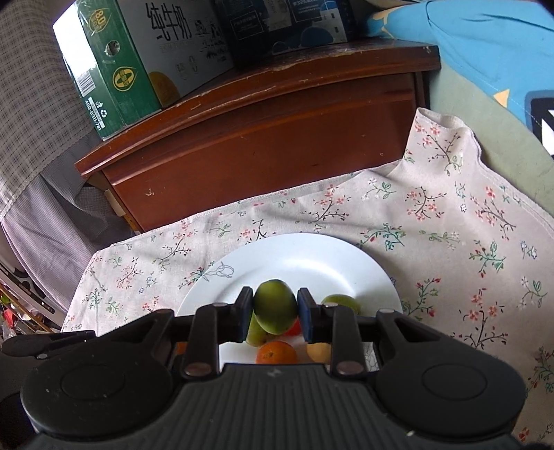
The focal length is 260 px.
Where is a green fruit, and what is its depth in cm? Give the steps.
Position in the image: (276, 310)
Edges: (266, 281), (283, 332)
Size in pixels = √((283 - 266)² + (332 - 281)²) = 54 px
True size ≈ 3.0 cm
Distance from the camera = focal length × true size / size in pixels = 260 × 3.0 / 54 = 14.4 cm
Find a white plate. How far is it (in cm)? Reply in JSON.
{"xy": [324, 264], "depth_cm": 23.8}
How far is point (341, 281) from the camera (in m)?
0.221
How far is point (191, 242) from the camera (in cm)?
33.2
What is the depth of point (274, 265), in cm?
25.8
